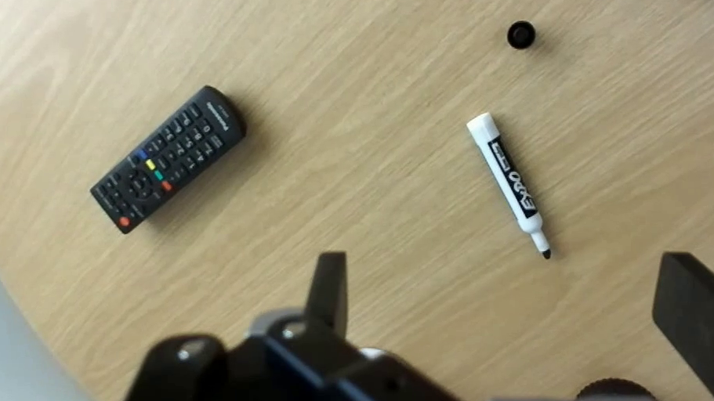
quick one: does the black cap near (x=520, y=35) move right or left to get to the remote?
left
On screen, must the remote move down or up to reach the black cap near (x=520, y=35)?
up
I'm curious, is the remote narrower than 2 cm? Return a boolean.
False
